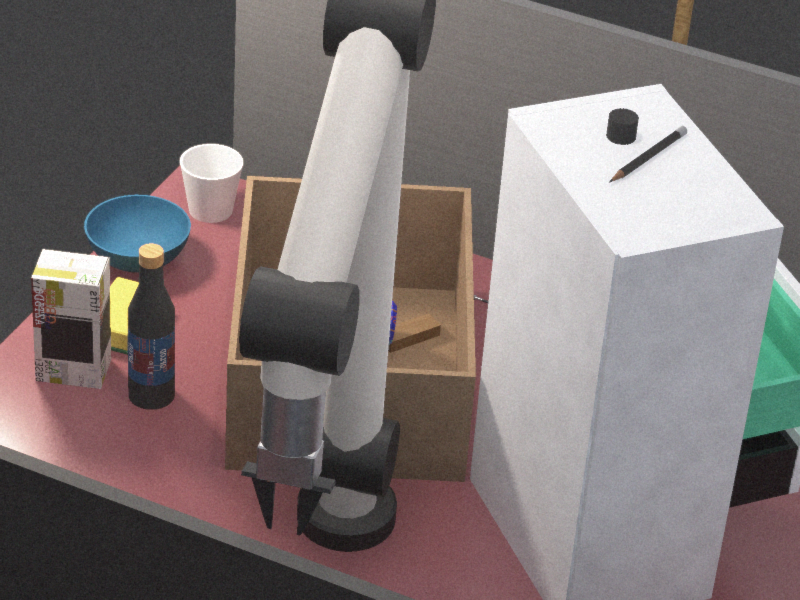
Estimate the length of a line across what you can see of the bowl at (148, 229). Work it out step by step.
True size ≈ 14.1 cm
Endpoints: (90, 243), (189, 220)
Apparent size = sqrt((189 - 90)^2 + (243 - 220)^2) = 102 px
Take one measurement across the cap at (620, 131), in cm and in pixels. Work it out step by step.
True size ≈ 4.0 cm
Endpoints: (619, 144), (624, 109)
Apparent size = sqrt((624 - 619)^2 + (144 - 109)^2) = 35 px
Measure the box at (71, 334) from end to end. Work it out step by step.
True size ≈ 17.7 cm
Endpoints: (71, 253), (71, 384)
Apparent size = 384 - 253 = 131 px
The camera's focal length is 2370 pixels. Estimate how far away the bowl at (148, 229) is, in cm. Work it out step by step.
Depth = focal length * true size / apparent size = 2370 * 14.1 / 102 = 327.6 cm
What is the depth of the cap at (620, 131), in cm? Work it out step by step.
Depth = focal length * true size / apparent size = 2370 * 4.0 / 35 = 270.9 cm
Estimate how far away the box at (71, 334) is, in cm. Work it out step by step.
Depth = focal length * true size / apparent size = 2370 * 17.7 / 131 = 320.2 cm
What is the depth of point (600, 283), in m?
2.49
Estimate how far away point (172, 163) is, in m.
4.72
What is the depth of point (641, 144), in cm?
260.8
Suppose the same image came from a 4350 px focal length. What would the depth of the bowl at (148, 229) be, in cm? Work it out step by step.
Depth = focal length * true size / apparent size = 4350 * 14.1 / 102 = 601.3 cm
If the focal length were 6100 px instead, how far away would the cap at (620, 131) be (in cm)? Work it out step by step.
Depth = focal length * true size / apparent size = 6100 * 4.0 / 35 = 697.1 cm
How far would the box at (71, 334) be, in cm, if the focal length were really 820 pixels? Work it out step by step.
Depth = focal length * true size / apparent size = 820 * 17.7 / 131 = 110.8 cm
